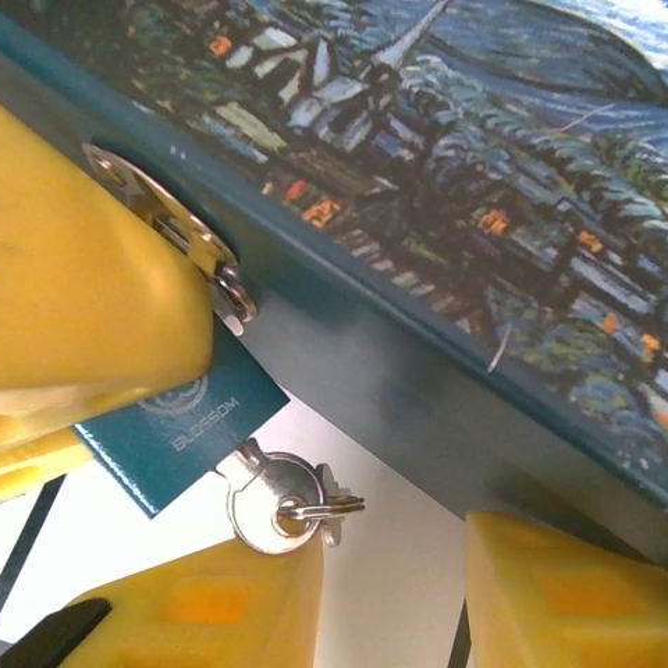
Prompt: In pixel coordinates where y counts downward from the top row, which of the padlock at [178, 425] or the hasp at [166, 223] has the larger y value?
1. the hasp
2. the padlock
Response: 2. the padlock

Prompt: A pointer held at the hasp at [166, 223] should indicate the key at [270, 507]. Which way in the image does it aim horizontally, right or left?
1. right
2. left
Response: 1. right

Prompt: Which way, left or right, should you tell someone standing behind the camera and facing the same way to turn so the padlock at [178, 425] is straight ahead?
1. right
2. left
Response: 2. left

Prompt: If the key at [270, 507] were in the middle of the frame, which direction, left or right, would the camera turn to put the hasp at [166, 223] there instead?
1. right
2. left
Response: 2. left

